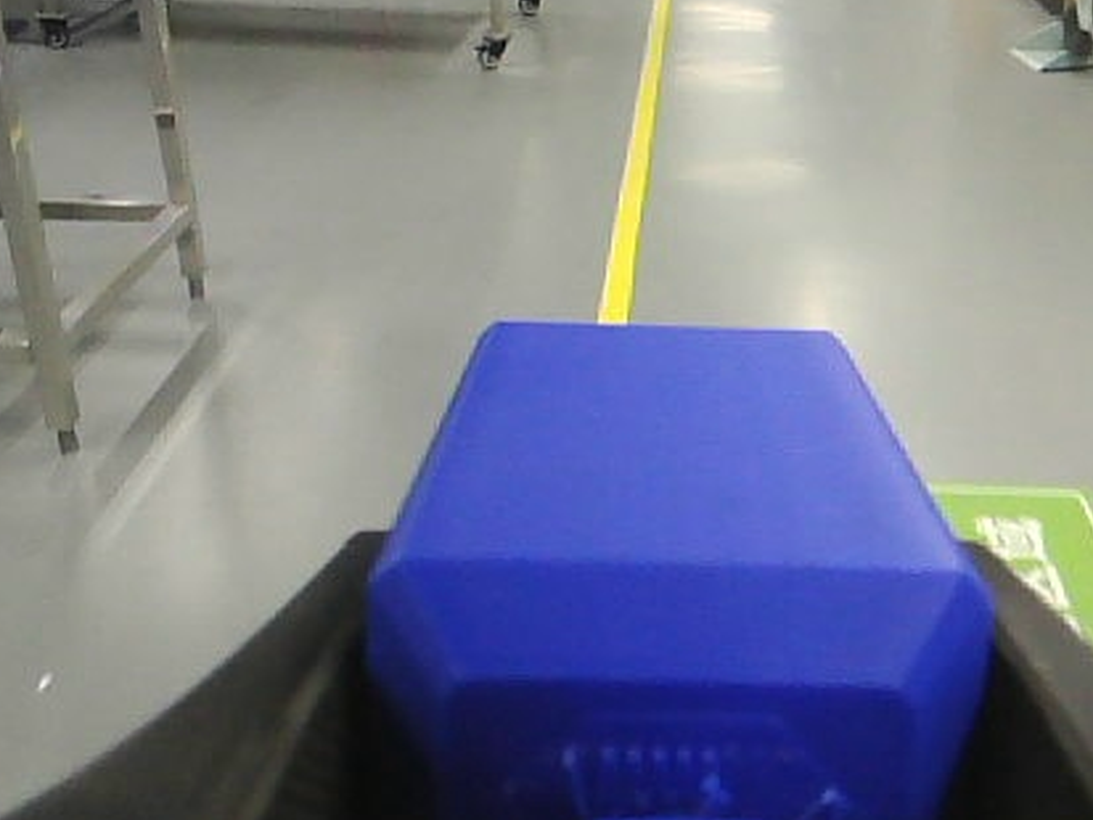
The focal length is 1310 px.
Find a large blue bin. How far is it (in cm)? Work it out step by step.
Pixel: (673, 585)
Endpoints: (372, 666), (984, 597)
Apparent span = sqrt((984 - 372)**2 + (666 - 597)**2) = 616 px
Physical span ~ 4.4 cm
Depth = focal length * physical span / apparent span = 1310 * 4.4 / 616 = 9.4 cm
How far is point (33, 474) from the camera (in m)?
1.979
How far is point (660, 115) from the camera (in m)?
3.645
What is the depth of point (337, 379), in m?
2.266
